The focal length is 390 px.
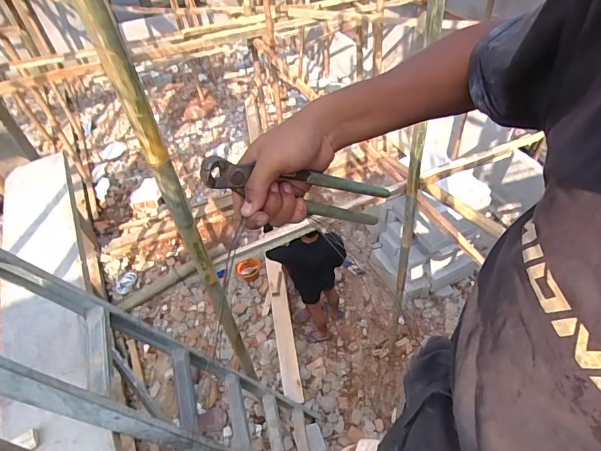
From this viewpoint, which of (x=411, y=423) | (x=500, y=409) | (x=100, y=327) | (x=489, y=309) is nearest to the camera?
(x=500, y=409)

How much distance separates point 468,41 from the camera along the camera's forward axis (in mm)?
389

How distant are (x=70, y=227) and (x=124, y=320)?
62.8 cm

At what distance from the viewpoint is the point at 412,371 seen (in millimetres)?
476

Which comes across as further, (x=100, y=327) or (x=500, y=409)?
(x=100, y=327)

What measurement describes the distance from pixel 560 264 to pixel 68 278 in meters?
1.757

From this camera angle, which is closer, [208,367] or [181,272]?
[181,272]

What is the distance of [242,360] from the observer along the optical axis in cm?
223.5

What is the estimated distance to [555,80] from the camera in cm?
26.9

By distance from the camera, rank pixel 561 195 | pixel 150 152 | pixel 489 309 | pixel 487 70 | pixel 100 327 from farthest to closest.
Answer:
1. pixel 100 327
2. pixel 150 152
3. pixel 487 70
4. pixel 489 309
5. pixel 561 195

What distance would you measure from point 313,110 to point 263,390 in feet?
7.243

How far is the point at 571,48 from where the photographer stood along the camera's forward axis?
0.805ft

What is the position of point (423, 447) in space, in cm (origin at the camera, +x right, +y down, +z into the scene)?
(13.0, 23.3, 40.4)

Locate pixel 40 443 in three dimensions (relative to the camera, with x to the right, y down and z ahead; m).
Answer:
(-0.774, 0.651, 1.223)

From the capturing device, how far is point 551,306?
0.213 meters

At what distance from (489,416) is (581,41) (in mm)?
261

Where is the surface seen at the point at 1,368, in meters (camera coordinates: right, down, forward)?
(-0.677, 0.326, 0.936)

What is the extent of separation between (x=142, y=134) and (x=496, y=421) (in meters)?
1.163

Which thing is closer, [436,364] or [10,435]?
[436,364]

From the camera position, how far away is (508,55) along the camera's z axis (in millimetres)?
325

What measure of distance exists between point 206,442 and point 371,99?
149.8 centimetres

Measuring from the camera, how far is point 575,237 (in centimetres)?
19.9

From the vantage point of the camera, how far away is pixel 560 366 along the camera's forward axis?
211 millimetres
